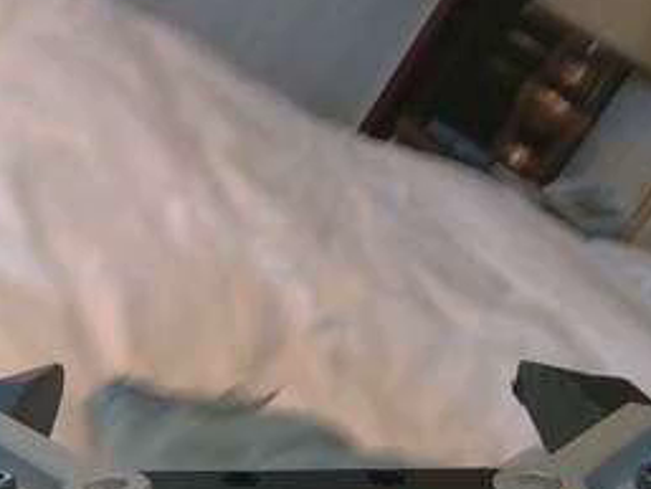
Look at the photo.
Is the spot at (x=211, y=160) less than 0.9m out from the lens? Reply YES or NO.
NO.

From the camera's viewpoint, is the spot at (x=543, y=176) closer in than the spot at (x=604, y=272)? Reply YES or NO.
NO.

What distance is the spot at (x=462, y=325) from the camera at, in m?
1.13

Which is at less depth: the spot at (x=211, y=297) or the spot at (x=495, y=41)?
spot at (x=211, y=297)

